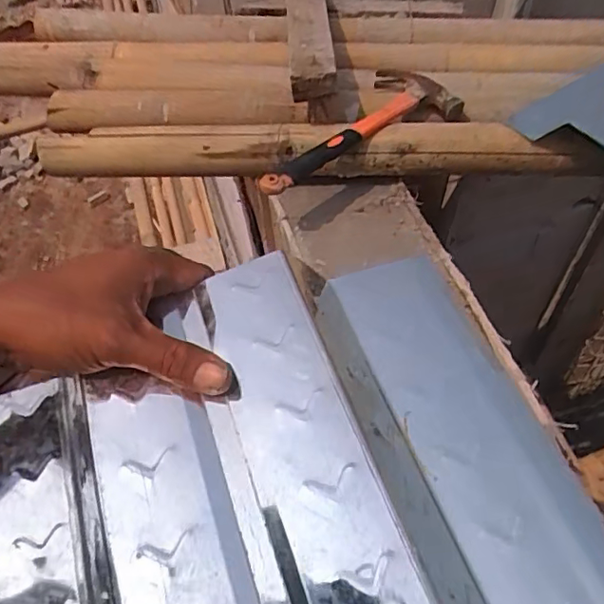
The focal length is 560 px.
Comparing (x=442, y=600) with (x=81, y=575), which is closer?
(x=442, y=600)

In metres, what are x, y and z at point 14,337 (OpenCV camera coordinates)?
(-0.152, 0.019, 0.299)

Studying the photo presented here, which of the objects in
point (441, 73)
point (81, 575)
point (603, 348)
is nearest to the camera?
point (81, 575)

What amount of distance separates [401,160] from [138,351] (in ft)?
1.630

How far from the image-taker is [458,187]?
134.9 cm

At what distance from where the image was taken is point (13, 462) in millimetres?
355

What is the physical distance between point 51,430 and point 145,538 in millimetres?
127

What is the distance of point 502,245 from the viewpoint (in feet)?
5.333

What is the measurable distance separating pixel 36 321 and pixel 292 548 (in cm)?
17.8

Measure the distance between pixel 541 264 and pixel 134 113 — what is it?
137.2cm

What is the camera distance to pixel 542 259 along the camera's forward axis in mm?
1730

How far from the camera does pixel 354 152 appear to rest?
2.328 feet

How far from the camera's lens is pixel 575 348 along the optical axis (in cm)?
255.1

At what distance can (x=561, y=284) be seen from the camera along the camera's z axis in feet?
6.411

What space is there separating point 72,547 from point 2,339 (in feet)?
0.417

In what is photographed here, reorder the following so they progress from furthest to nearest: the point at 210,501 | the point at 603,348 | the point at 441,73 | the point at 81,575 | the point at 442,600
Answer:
1. the point at 603,348
2. the point at 441,73
3. the point at 81,575
4. the point at 210,501
5. the point at 442,600

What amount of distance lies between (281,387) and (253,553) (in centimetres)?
8.5

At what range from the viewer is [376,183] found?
75.6 centimetres

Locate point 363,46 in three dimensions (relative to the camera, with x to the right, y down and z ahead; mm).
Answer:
(95, -397, 873)

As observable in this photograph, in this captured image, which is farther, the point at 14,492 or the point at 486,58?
the point at 486,58

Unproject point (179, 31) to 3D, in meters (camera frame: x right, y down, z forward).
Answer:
(-0.204, -0.452, 0.943)

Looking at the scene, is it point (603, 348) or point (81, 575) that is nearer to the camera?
point (81, 575)

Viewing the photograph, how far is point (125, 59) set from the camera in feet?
2.802
